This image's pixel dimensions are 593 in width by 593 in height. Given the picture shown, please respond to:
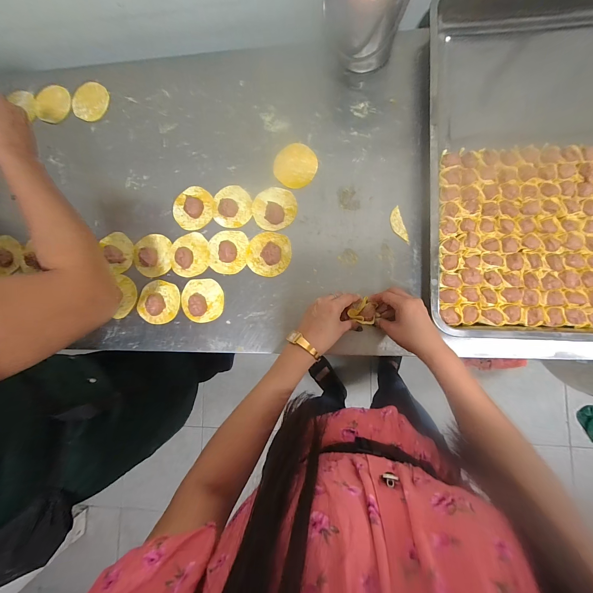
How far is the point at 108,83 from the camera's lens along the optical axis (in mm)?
565

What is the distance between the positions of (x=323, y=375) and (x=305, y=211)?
2.809ft

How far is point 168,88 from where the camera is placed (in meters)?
0.577

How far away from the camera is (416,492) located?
0.212m

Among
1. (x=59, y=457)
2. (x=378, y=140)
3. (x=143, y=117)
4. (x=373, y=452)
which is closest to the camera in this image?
(x=373, y=452)

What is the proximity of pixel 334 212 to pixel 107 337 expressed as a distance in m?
0.494

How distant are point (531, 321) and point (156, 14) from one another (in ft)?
2.793

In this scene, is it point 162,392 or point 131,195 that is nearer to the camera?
point 131,195

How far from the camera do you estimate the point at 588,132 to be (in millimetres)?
488

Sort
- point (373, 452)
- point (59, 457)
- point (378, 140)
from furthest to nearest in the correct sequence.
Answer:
point (378, 140)
point (59, 457)
point (373, 452)

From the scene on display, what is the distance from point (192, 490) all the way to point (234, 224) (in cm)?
40.9

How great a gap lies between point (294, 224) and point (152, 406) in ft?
1.576

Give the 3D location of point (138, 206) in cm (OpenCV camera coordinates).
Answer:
(-31.3, -17.9, 53.7)

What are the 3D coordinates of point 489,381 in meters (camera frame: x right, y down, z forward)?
(0.799, 0.350, 1.116)

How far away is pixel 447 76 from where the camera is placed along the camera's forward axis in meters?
0.491

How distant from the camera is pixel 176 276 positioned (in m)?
0.516

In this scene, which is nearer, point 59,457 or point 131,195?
point 59,457

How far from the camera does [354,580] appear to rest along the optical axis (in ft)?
0.493

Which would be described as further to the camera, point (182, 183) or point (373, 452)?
point (182, 183)

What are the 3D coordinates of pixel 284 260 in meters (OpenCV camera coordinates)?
(-0.021, -0.067, 0.494)

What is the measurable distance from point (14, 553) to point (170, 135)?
2.314 feet

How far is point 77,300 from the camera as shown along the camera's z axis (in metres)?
0.317

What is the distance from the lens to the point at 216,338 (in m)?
0.496
